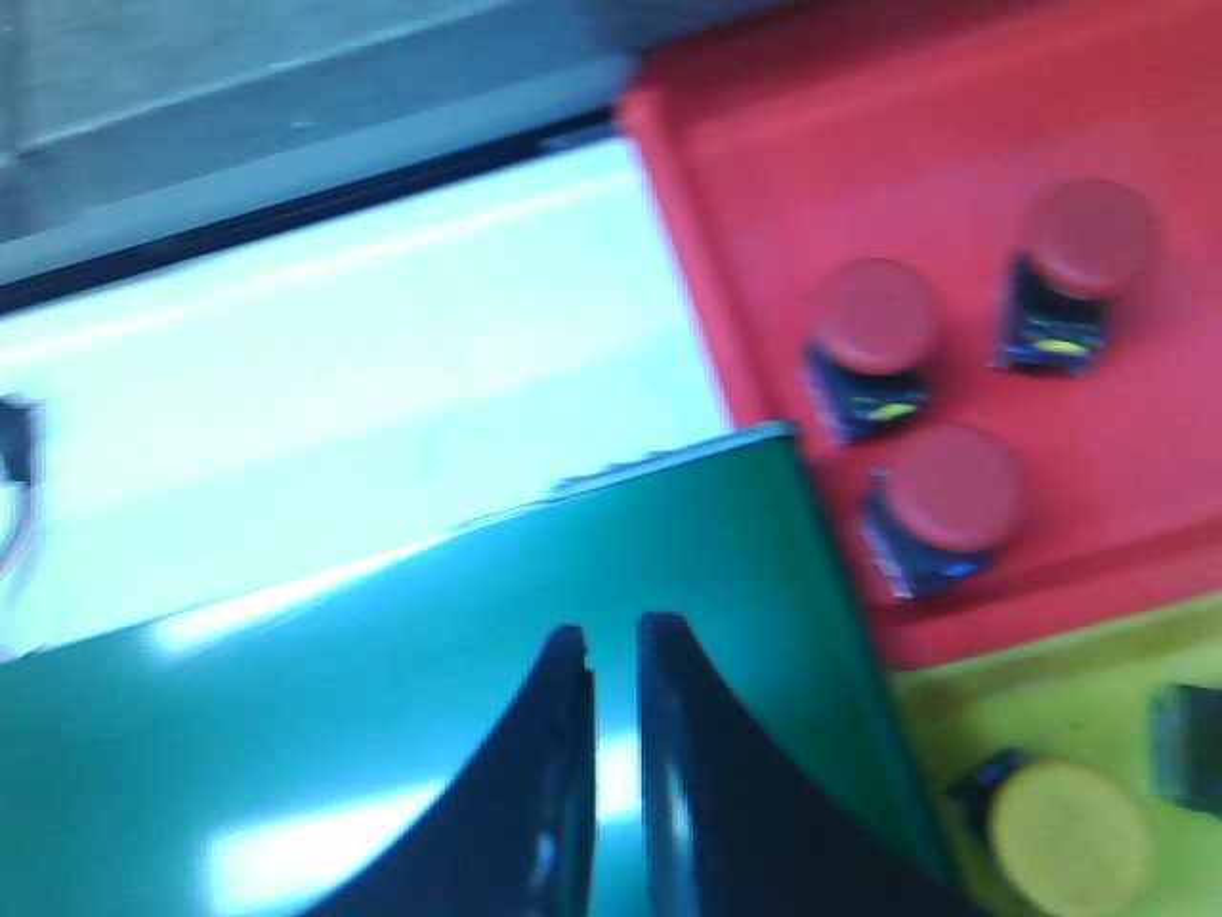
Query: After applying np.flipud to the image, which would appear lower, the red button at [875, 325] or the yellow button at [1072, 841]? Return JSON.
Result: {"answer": "the red button"}
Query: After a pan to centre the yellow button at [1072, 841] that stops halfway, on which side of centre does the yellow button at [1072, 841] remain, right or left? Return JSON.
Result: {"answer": "right"}
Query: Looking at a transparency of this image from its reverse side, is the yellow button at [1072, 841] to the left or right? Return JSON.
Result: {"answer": "left"}
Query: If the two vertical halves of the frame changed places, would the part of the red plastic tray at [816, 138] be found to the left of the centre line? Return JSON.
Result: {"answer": "yes"}
